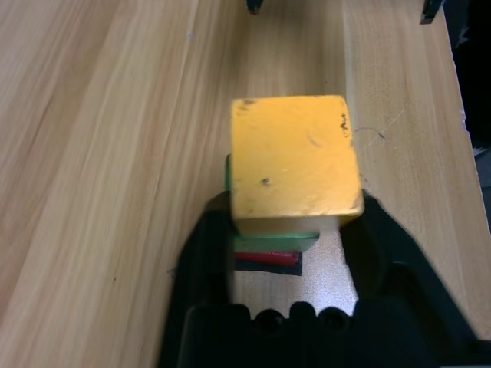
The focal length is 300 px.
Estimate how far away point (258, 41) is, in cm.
25.7
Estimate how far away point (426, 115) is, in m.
0.231
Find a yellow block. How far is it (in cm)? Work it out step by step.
Position in the image: (295, 176)
Edge pixels: (293, 96), (298, 232)
Apparent size = √((298 − 293)² + (232 − 96)²) = 136 px
Physical size ≈ 4.8 cm
Distance = focal length × physical size / apparent size = 300 × 4.8 / 136 = 10.6 cm
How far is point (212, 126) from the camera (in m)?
0.230
